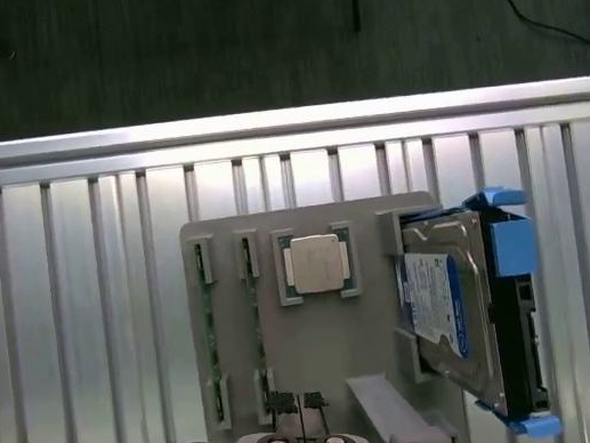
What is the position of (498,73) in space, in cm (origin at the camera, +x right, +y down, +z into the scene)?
(56.6, -41.2, 128.6)

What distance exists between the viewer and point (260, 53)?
1237 mm

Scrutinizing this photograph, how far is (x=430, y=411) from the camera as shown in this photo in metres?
0.36

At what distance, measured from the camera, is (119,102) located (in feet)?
3.91

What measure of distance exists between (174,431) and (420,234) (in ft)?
0.81

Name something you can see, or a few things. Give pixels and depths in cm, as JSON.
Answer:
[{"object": "grey plastic parts holder", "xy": [312, 346], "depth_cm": 35.8}, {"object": "square silver processor chip", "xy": [318, 264], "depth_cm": 34.9}, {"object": "blue caddy", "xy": [514, 249], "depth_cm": 21.7}, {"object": "ram stick", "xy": [257, 322], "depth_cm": 35.3}]

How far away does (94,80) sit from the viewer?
119.2 cm

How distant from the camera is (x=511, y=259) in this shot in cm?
21.7

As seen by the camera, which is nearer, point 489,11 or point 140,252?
point 140,252

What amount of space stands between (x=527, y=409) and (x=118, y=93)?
1.22 meters

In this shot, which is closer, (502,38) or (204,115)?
(204,115)

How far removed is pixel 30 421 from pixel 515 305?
365 millimetres

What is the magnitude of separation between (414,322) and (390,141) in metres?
0.15

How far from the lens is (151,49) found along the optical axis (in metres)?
1.21

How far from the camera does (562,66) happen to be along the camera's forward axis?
1.30 meters

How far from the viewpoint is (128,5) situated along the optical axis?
1.22 metres

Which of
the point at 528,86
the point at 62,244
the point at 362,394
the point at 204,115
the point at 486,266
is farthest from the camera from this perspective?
the point at 204,115

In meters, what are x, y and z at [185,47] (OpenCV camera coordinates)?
(-0.298, -0.472, 1.221)
